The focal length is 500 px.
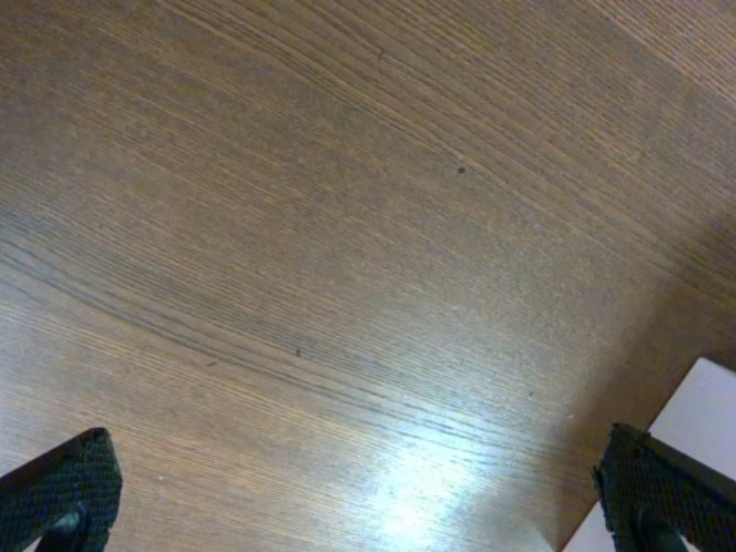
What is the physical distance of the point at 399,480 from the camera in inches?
13.45

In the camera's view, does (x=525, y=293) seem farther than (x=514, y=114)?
Yes

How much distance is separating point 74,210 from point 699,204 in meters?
0.365

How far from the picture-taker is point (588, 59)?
0.895ft

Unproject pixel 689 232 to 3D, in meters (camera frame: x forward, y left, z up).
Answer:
(0.316, -0.205, 0.028)

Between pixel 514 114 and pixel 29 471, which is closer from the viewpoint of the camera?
pixel 29 471

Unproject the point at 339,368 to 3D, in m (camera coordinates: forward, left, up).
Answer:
(0.308, 0.017, -0.057)

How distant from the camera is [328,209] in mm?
276

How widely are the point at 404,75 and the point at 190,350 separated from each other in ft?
0.637

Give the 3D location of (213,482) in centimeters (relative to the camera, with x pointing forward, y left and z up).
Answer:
(31.9, 9.9, -13.3)

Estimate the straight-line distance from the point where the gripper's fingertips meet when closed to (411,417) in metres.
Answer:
0.241

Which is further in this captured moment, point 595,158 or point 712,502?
point 595,158

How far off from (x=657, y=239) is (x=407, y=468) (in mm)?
221

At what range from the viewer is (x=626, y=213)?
0.305 m

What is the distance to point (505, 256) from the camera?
30.2cm

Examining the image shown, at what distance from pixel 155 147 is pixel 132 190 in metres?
0.026

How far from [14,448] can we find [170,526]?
4.23 inches

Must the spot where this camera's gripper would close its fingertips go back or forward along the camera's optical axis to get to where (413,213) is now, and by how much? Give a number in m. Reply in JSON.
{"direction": "forward", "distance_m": 0.189}

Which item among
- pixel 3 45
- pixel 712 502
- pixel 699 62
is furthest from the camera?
pixel 699 62

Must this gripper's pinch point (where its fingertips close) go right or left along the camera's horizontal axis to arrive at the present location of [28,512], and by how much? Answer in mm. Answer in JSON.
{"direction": "left", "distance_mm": 47}

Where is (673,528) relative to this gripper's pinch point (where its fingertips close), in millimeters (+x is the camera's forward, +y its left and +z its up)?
(-21, -48, -4)

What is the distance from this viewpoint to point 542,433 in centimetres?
34.8

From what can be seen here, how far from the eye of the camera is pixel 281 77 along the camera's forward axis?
25.2cm

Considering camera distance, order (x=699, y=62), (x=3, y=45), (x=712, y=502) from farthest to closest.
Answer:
(x=699, y=62), (x=3, y=45), (x=712, y=502)

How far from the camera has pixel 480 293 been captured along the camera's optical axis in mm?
307

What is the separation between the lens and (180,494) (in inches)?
12.55

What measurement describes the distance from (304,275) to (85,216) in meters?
0.119
